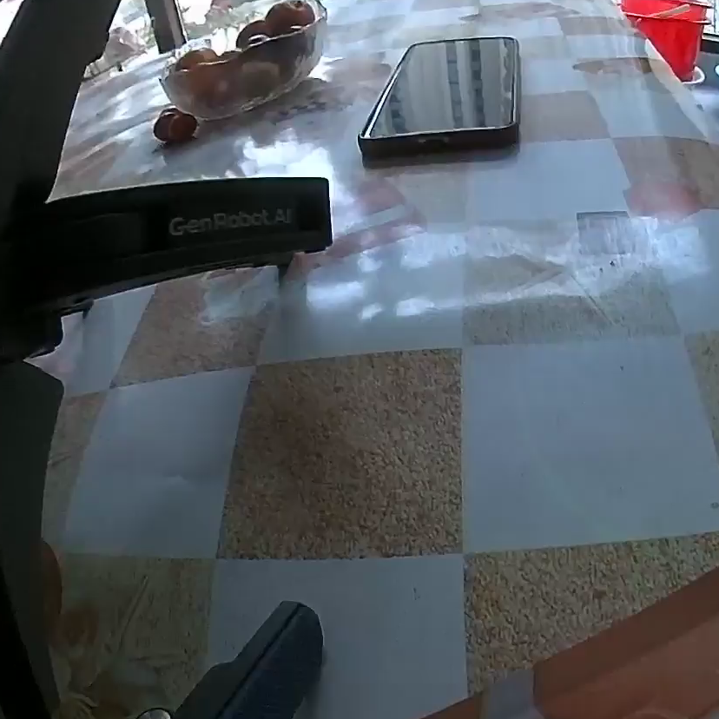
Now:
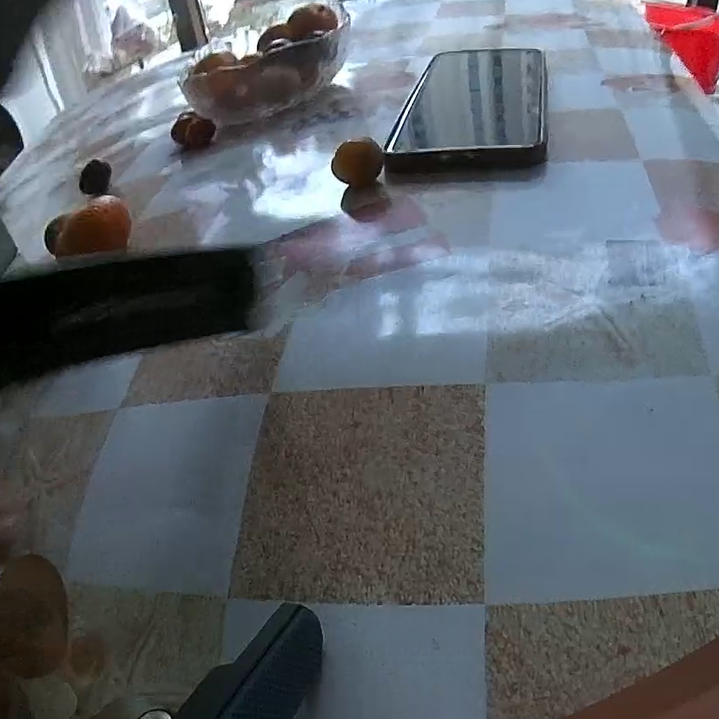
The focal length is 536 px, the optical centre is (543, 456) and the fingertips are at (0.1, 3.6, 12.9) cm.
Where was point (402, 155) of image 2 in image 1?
[380, 139]
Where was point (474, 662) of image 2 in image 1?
[454, 609]
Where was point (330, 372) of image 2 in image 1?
[312, 343]
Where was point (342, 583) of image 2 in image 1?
[326, 539]
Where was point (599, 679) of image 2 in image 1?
[576, 623]
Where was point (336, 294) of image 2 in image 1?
[317, 272]
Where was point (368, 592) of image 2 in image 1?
[351, 547]
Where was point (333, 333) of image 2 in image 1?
[315, 307]
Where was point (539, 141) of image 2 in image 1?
[512, 123]
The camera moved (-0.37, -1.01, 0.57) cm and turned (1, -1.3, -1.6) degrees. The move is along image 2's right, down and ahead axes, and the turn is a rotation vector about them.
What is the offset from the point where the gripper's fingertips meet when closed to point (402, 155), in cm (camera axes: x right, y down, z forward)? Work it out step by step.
Match in image 1: (380, 139)
Lens distortion: too large to triangulate
Estimated depth ~ 21.9 cm
Right of the camera ~ -6.7 cm
Down from the camera ~ -14.4 cm
From the fingertips = (right, down, depth) - fingertips = (-6.7, -14.4, 21.9) - (0.1, 3.6, 12.9) = (-6.8, -18.0, 9.0) cm
If I closed now, would that point be between the fingertips? no
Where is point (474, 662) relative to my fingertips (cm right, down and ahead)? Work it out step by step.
Match in image 1: (454, 609)
Lens distortion: too large to triangulate
Estimated depth ~ 12.0 cm
Right of the camera ~ -1.6 cm
Down from the camera ~ 4.9 cm
From the fingertips = (right, down, depth) - fingertips = (-1.6, 4.9, 12.0) - (0.1, 3.6, 12.9) = (-1.7, 1.3, -0.9) cm
If I closed now, would that point be between the fingertips? yes
